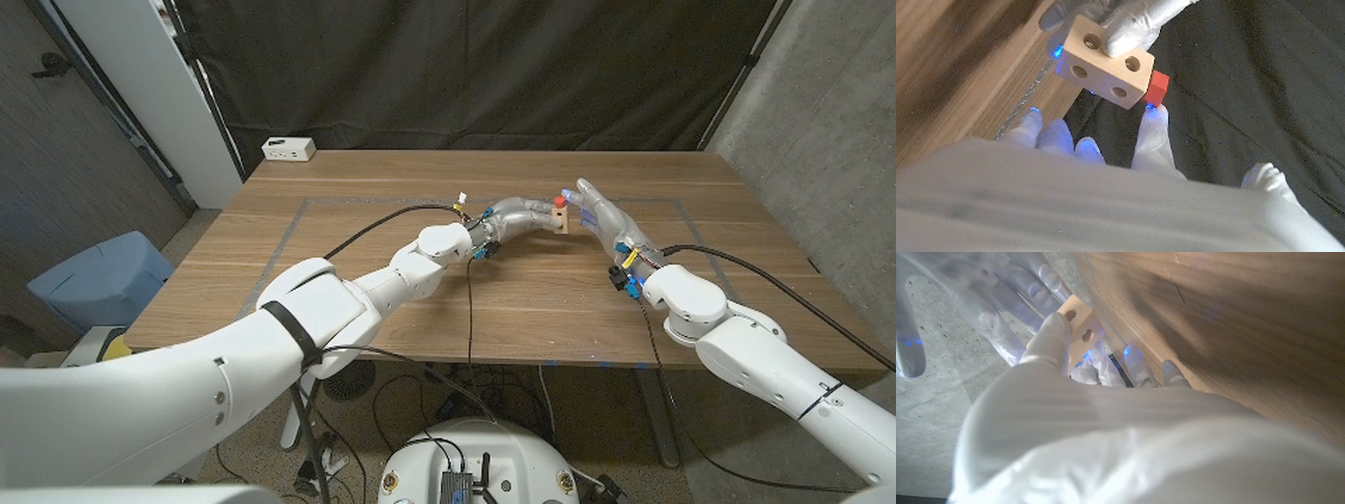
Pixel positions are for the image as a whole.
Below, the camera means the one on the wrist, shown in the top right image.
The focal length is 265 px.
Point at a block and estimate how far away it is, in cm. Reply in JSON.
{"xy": [1105, 67], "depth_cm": 18.0}
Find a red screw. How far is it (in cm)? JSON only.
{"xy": [1157, 86], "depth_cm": 18.6}
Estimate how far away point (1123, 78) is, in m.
0.18
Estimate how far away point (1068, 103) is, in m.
0.61
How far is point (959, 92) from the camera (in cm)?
24.8
